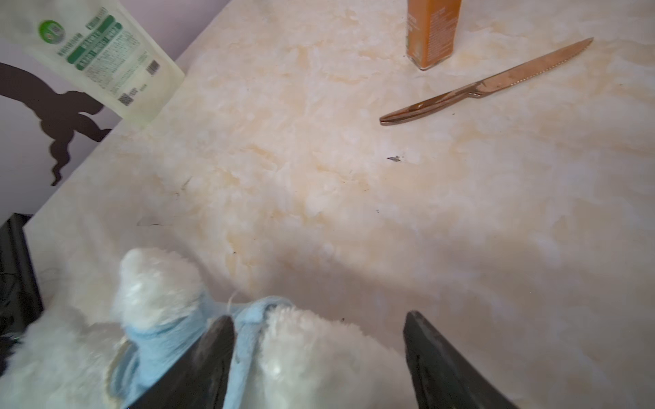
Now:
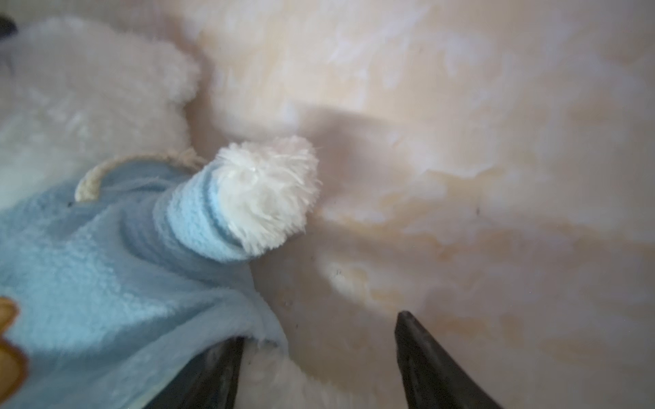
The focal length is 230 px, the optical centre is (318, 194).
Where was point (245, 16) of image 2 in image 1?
[357, 219]
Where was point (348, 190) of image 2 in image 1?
hidden
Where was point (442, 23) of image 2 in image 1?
[489, 286]
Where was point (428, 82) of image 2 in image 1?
[480, 320]
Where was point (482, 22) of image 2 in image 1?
[513, 297]
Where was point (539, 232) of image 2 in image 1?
out of view
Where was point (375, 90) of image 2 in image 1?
[444, 310]
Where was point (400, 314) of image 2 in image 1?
on the gripper
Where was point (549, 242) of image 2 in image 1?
out of view
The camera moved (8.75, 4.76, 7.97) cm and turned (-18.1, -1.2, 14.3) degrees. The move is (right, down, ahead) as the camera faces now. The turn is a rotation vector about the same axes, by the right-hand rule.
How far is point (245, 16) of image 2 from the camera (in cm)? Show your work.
Match in image 1: (357, 219)
Lens distortion: small, but non-square pixels can throw off triangulation
Depth by eye ~ 14.9 cm
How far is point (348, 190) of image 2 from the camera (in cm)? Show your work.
Match in image 1: hidden, so can't triangulate
Depth by eye ~ 11.8 cm
